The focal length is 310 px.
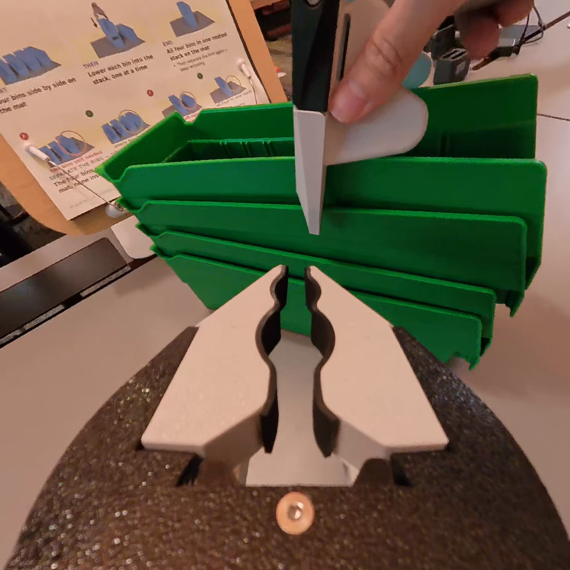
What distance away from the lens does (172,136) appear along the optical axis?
0.30m

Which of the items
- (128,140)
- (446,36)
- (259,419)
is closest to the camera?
(259,419)

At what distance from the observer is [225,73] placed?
1.310ft

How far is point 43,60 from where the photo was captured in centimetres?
31.9

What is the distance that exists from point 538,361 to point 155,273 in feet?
1.46

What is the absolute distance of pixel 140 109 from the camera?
36.2 cm

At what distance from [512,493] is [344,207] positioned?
0.499ft

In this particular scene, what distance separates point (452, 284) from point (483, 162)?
70 millimetres

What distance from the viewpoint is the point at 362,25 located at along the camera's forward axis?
13.3 cm

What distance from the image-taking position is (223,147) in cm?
29.7

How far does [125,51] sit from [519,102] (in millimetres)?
374

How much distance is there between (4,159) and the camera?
31.6 cm

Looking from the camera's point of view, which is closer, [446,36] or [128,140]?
[128,140]

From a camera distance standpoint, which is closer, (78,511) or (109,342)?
(78,511)

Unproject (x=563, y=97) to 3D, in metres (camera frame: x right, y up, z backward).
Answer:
(0.529, 0.352, -0.584)

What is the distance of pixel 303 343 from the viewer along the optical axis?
317mm

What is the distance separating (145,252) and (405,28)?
1.397 ft

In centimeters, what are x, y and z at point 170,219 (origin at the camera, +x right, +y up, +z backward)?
(-8.8, 5.0, -24.8)

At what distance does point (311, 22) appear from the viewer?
120 mm

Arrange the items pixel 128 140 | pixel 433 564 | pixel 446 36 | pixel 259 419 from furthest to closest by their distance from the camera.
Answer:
pixel 446 36, pixel 128 140, pixel 259 419, pixel 433 564

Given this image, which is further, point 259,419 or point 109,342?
point 109,342

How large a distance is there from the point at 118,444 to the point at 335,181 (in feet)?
0.50

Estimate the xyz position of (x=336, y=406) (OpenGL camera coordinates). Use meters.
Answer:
(0.012, -0.029, -0.070)
